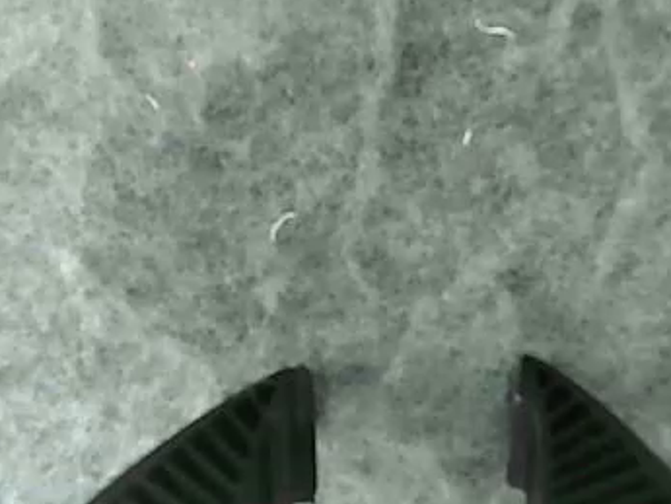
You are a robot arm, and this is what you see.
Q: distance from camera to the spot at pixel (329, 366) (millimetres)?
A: 118 millimetres
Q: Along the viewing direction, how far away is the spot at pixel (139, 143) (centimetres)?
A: 11 centimetres
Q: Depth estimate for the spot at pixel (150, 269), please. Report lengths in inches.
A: 5 inches
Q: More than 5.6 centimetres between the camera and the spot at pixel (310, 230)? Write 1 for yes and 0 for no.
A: 1
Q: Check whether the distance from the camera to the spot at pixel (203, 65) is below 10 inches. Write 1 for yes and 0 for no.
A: 1
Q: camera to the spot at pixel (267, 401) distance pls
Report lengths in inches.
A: 4 inches
